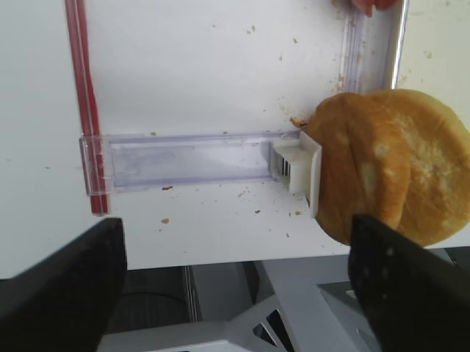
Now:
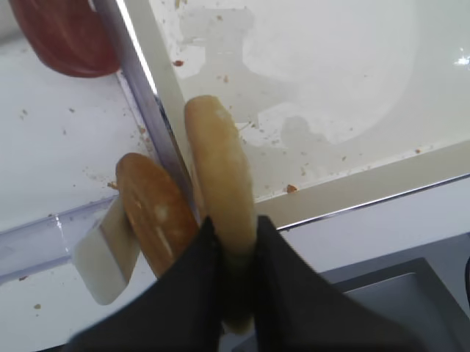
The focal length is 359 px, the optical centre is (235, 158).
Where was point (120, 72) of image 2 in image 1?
[348, 21]
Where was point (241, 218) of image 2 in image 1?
moved
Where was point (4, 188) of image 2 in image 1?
[199, 94]
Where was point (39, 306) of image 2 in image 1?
[167, 221]
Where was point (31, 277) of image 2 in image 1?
[175, 189]
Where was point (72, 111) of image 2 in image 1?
[295, 41]
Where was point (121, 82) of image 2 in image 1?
[344, 30]
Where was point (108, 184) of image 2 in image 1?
[290, 119]
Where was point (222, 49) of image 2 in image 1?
[436, 30]
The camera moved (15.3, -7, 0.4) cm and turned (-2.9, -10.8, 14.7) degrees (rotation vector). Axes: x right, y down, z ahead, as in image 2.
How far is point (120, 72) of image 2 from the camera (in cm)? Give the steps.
Same point in image 1: (348, 21)
Lens distortion: small
Corrected for the turn = (348, 21) rotated by (2.9, 10.8, -14.7) degrees = (385, -47)
Disparity in x = 385 - 120 = 265 px
Pixels from centre = 385 - 235 = 150 px
Depth = (focal length * move right - pixels from centre * move ahead) / disparity = (359 * 15.3 - 150 * 0.4) / 265 = (5492.7 - 60) / 265 = 5432.7 / 265 = 20.5 cm
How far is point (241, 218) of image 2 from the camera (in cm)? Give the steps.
Same point in image 1: it moved, so can't triangulate
Estimated depth ≈ 10.1 cm
